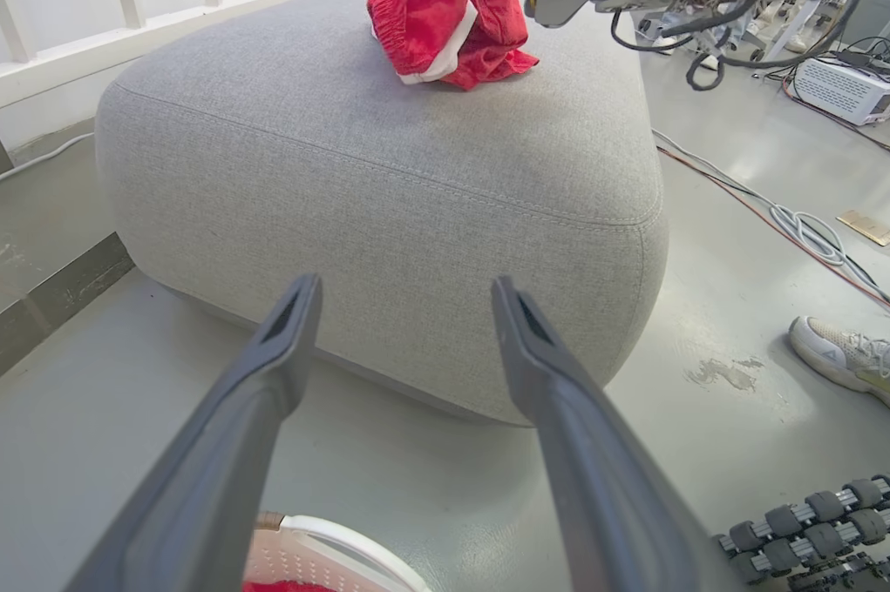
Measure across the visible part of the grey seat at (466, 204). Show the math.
Real span: about 49.7 cm
Endpoints: (97, 151), (666, 233)
Span in the image = sqrt((666 - 97)^2 + (233 - 151)^2) = 575 px
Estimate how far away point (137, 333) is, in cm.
55.2
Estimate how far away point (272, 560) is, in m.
0.319
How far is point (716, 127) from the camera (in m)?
1.379
